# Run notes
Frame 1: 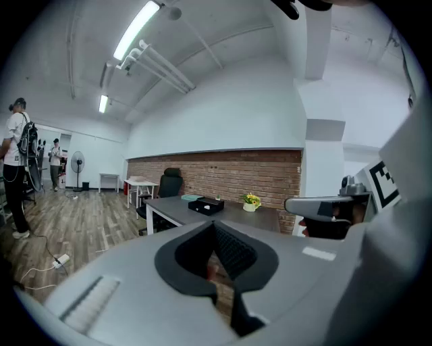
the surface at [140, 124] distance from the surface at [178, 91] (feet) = 6.9
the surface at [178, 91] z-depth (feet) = 6.7
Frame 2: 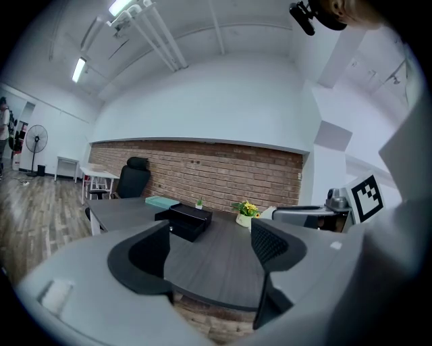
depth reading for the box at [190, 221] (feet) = 1.8
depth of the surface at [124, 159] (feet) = 4.8
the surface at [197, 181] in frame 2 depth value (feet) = 3.5
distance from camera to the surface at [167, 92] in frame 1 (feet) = 7.2
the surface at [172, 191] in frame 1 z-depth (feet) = 5.5
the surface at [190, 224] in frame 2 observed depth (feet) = 1.8
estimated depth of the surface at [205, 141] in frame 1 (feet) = 4.8
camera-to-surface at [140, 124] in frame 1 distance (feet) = 10.0
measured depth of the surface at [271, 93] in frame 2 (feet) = 2.9
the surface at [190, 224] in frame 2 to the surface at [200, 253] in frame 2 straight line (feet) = 0.8
